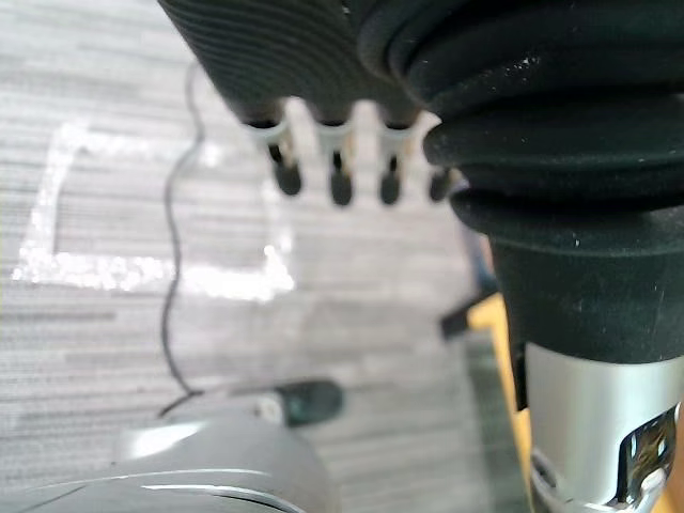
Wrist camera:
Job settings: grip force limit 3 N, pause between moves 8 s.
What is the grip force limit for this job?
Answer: 3 N
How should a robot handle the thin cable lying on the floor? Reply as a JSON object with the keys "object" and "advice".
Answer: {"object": "thin cable", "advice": "Lift it gently without yanking, and avoid snagging or pinching it."}
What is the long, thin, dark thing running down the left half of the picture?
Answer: A cable
Which one's further back, the grey striped floor located at (119, 353) or pixel (88, 108)?
Answer: Pixel (88, 108) is farther.
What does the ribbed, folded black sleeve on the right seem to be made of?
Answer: It seems to be made of flexible black rubber.
